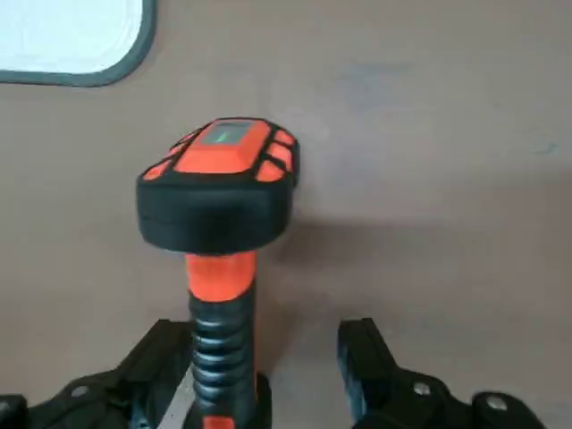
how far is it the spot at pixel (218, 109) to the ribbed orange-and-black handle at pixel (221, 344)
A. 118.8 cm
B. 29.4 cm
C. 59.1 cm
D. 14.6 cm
D.

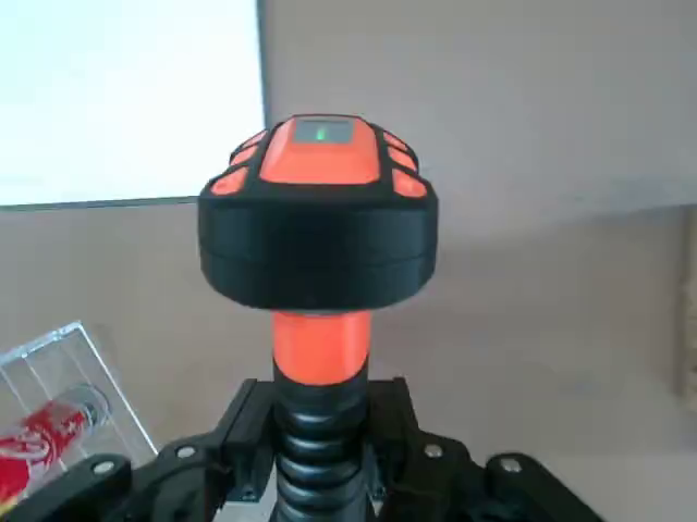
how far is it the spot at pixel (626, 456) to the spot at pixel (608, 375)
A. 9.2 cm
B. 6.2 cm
A.

